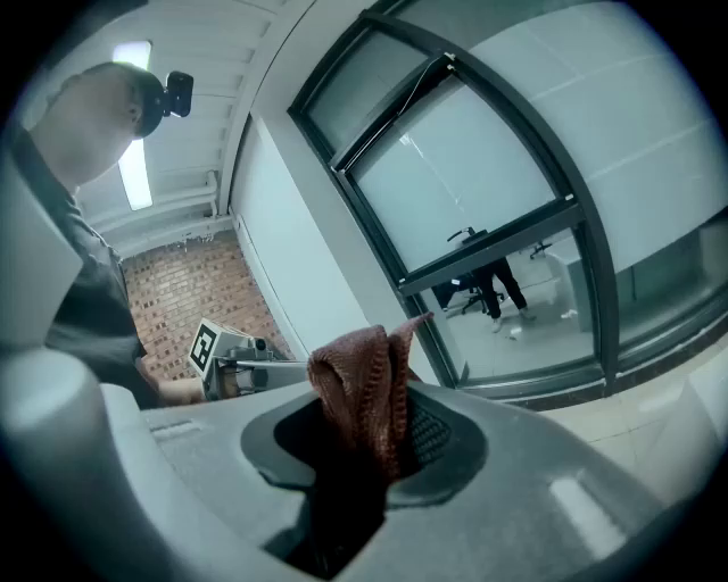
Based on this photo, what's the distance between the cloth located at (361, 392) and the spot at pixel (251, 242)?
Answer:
187.2 cm
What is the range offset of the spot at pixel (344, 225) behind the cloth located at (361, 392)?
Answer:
81.3 cm
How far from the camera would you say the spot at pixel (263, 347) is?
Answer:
21.8 cm
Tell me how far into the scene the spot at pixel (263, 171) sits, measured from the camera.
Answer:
95.8 cm
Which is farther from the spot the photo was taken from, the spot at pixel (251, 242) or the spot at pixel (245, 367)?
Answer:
the spot at pixel (251, 242)
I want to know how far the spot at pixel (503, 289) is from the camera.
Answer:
73.8 cm
